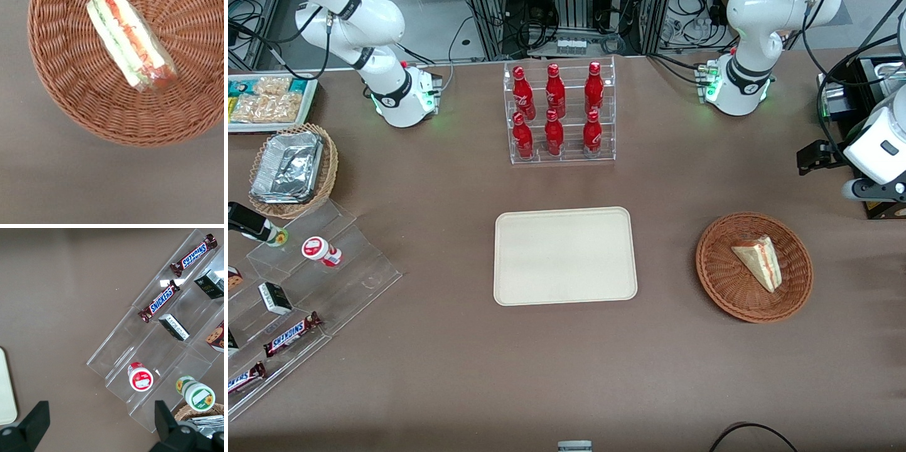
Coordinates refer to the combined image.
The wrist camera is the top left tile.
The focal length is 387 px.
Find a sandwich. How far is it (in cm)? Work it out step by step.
Position in the image: (130, 38)
Edge pixels: (108, 51), (147, 24)
Size in pixels = sqrt((147 - 108)^2 + (51 - 24)^2) = 47 px
Physical size: about 5.3 cm
Distance from the camera = focal length * physical size / size in pixels = 387 * 5.3 / 47 = 43.6 cm
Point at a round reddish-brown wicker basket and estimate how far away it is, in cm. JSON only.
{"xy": [203, 6], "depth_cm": 50.1}
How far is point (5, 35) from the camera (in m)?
0.53
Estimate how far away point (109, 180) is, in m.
0.61
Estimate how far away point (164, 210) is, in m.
0.62
